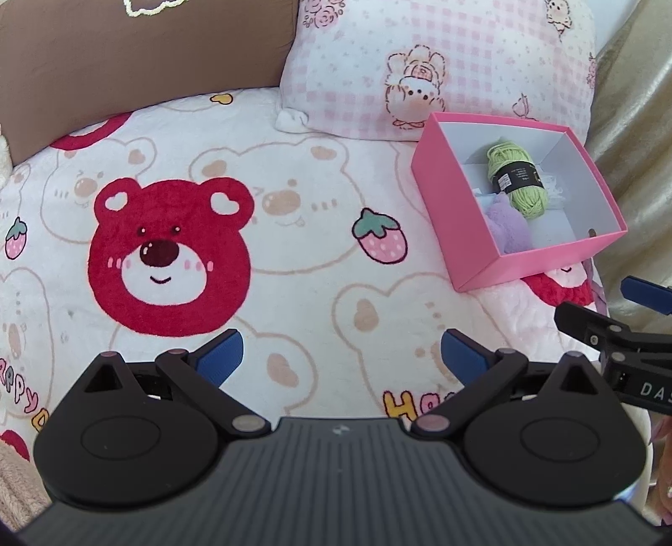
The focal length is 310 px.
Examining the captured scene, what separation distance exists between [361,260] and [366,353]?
4.32 inches

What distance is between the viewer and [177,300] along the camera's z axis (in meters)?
0.318

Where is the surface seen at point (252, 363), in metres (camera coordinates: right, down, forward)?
(-0.089, 0.106, 0.301)

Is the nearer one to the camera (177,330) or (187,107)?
(177,330)

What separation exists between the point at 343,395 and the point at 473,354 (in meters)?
0.223

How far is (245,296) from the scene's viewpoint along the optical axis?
33.5cm

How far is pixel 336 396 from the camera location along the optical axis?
0.297 metres

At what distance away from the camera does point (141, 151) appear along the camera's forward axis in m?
0.390

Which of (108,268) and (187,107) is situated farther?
(187,107)

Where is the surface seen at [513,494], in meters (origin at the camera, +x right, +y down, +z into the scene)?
(0.030, 0.041, 0.037)

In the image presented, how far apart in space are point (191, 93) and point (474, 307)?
0.537 metres

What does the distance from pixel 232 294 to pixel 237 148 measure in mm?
214

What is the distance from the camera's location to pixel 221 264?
346 mm

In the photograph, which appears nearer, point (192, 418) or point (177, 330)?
point (192, 418)

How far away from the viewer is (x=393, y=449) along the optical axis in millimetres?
54

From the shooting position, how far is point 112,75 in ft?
1.107

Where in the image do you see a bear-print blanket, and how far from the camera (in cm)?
(168, 252), 34.0 cm

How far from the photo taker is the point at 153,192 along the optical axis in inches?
14.52
